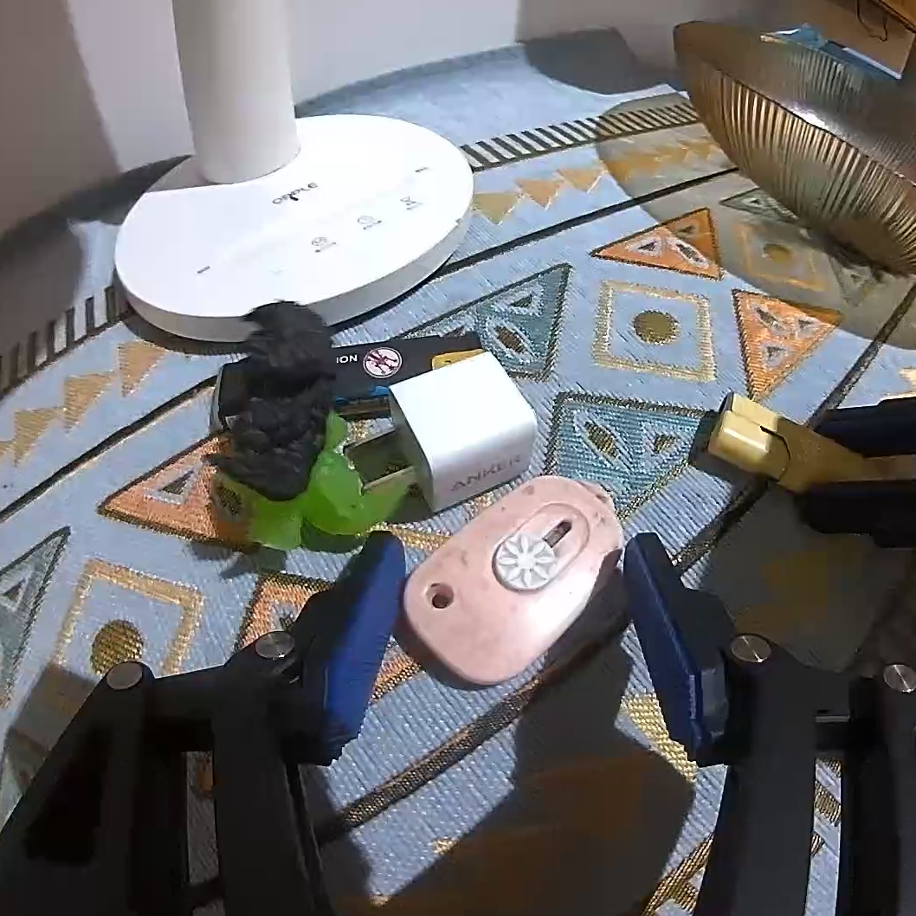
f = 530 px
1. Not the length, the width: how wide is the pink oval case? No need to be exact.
3 cm
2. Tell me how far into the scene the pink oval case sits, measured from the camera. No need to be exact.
11 cm
